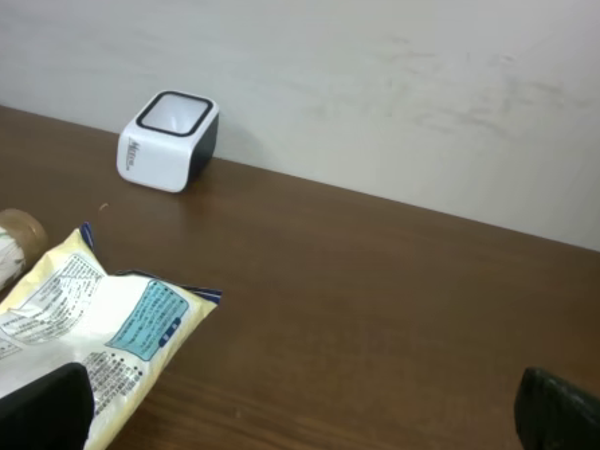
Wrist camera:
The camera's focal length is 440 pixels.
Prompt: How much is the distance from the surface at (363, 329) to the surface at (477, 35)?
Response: 38.7cm

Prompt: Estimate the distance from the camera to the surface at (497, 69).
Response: 53.7cm

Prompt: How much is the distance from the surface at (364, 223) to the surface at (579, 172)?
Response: 29.8cm

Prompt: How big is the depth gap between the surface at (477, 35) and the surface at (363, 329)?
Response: 14.8cm

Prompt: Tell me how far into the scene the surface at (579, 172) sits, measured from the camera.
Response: 57.4cm

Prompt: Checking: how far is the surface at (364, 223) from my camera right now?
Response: 55.3cm

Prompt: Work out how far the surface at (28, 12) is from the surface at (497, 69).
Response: 64.1cm

